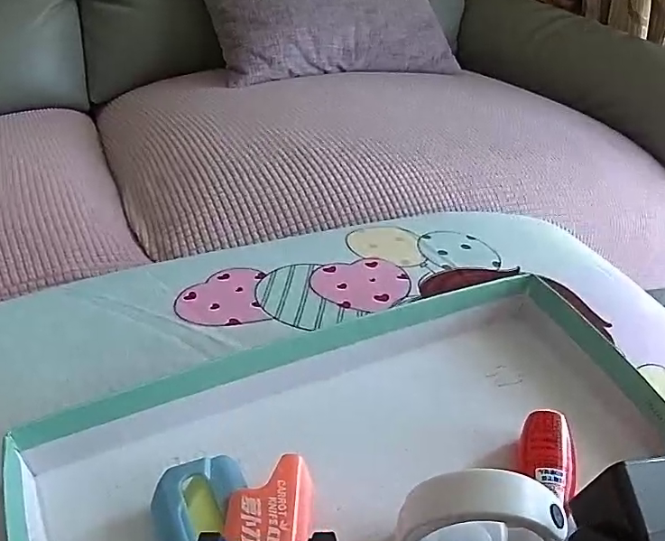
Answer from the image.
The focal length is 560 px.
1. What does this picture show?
A shallow white box with a green rim holds a few small items, including an orange carrot knife and a red container, on a pale green surface printed with balloons, with a sofa behind it.
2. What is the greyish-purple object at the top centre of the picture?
A pillow
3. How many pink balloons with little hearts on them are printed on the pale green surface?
Two
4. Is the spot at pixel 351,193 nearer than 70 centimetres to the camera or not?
yes
